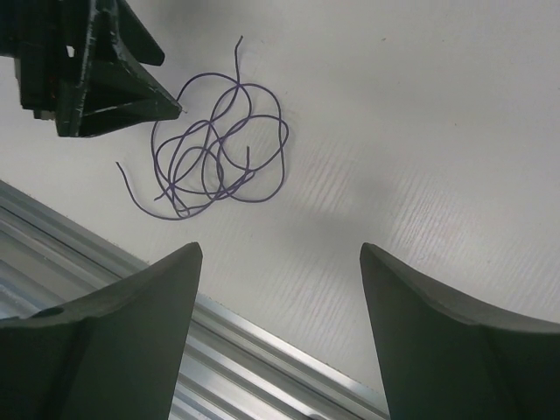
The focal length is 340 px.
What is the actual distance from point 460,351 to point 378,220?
212 mm

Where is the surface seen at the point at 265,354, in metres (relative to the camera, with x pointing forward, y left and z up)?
(0.300, 0.014, -0.124)

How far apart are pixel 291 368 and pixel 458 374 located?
25.2 centimetres

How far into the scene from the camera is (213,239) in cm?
30.6

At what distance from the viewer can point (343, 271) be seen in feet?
0.921

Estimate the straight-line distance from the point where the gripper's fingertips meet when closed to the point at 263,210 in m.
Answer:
0.147

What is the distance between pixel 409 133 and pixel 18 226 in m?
0.395

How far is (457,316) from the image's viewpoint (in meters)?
0.073

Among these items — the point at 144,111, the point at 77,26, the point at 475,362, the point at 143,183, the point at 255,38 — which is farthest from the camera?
the point at 143,183

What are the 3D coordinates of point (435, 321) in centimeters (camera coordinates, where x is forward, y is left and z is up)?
(7.7, -3.5, -2.4)

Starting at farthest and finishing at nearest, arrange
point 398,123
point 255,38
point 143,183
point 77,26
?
point 143,183 > point 255,38 > point 398,123 > point 77,26

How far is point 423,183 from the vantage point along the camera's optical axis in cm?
26.4

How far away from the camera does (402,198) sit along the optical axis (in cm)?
26.8

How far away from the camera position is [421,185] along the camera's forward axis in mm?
264

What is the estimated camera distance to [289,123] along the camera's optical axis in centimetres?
28.6

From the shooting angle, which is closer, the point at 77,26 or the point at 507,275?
the point at 77,26

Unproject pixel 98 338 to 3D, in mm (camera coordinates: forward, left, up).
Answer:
(69, 37, -25)

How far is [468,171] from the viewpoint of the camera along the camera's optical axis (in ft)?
0.840

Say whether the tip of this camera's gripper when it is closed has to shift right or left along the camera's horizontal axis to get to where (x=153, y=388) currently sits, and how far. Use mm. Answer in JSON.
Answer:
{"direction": "left", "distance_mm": 35}

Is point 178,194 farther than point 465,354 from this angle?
Yes

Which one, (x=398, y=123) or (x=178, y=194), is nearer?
(x=398, y=123)

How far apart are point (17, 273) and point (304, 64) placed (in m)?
0.360

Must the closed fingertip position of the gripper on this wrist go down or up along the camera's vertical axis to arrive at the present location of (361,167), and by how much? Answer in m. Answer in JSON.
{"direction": "up", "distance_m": 0.055}

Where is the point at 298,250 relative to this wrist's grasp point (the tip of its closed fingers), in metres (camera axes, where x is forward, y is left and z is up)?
(0.139, -0.016, -0.013)

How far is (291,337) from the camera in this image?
0.293 meters

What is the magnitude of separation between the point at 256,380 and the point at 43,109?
0.261 m

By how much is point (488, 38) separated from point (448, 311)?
0.843 ft
